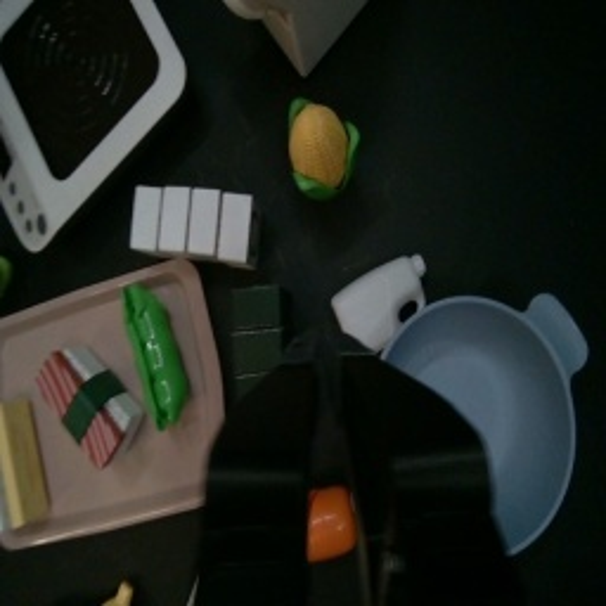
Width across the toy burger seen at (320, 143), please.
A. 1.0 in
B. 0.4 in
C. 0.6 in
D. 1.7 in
D

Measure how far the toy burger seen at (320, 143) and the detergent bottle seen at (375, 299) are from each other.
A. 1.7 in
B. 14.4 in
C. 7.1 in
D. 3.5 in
D

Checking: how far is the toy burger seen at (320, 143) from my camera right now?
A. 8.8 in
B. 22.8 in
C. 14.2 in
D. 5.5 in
A

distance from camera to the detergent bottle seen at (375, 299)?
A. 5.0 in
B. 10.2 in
B

